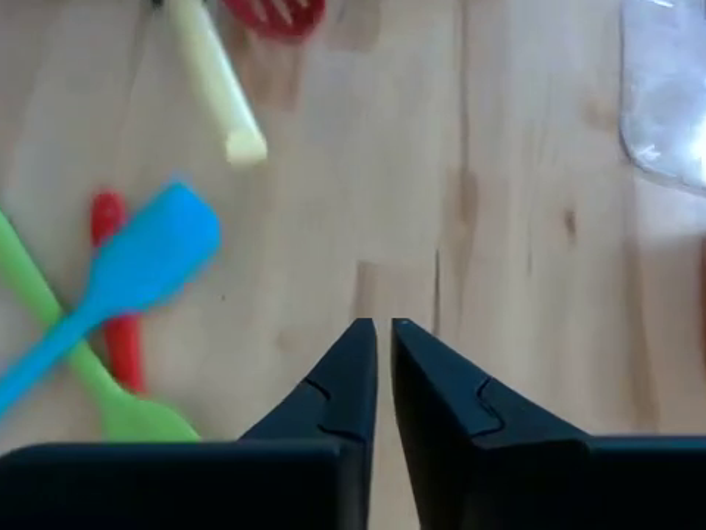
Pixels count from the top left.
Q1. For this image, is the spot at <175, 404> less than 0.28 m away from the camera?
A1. Yes

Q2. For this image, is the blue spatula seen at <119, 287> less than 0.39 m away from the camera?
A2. Yes

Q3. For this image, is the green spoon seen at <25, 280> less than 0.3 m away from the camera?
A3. Yes

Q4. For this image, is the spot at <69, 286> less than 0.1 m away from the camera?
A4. No

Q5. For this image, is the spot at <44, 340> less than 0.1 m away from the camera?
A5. No

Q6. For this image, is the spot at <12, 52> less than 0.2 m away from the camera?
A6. No

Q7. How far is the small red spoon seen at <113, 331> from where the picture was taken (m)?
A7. 0.218 m

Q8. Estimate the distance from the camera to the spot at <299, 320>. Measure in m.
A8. 0.243 m

